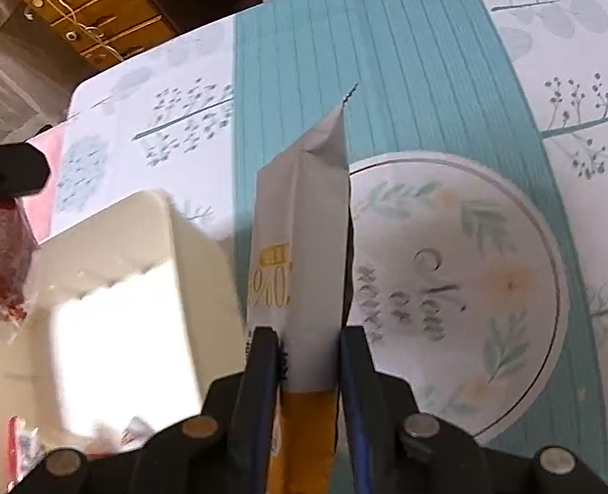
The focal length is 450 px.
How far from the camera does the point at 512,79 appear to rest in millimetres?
293

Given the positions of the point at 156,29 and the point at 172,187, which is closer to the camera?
the point at 172,187

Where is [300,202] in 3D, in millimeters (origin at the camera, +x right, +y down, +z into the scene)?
(-1, -12, 123)

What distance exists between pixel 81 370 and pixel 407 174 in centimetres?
30.5

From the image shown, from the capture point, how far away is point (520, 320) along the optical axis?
0.248 metres

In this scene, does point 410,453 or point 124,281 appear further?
point 124,281

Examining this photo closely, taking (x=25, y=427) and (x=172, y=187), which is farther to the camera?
(x=172, y=187)

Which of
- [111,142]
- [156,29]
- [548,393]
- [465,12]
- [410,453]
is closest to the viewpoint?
[410,453]

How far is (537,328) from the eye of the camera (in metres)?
0.244

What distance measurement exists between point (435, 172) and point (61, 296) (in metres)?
0.320

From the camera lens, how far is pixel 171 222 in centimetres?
24.2

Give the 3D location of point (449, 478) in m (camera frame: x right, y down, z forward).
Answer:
(0.023, 0.037, 0.062)

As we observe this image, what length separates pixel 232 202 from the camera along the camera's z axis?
0.338 m

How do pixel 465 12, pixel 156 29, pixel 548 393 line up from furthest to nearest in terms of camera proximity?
pixel 156 29 > pixel 465 12 > pixel 548 393

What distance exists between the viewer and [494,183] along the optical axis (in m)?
0.277

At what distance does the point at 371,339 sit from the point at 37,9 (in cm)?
129.8

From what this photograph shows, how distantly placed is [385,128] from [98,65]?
130.1cm

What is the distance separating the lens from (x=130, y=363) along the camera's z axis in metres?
0.324

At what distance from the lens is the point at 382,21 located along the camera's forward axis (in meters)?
0.344

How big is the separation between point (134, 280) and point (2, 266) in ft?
0.758

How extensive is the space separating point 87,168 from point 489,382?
1.309ft

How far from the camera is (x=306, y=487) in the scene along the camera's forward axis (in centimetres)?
11.0

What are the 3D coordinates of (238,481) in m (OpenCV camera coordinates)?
(-0.011, 0.039, 0.067)
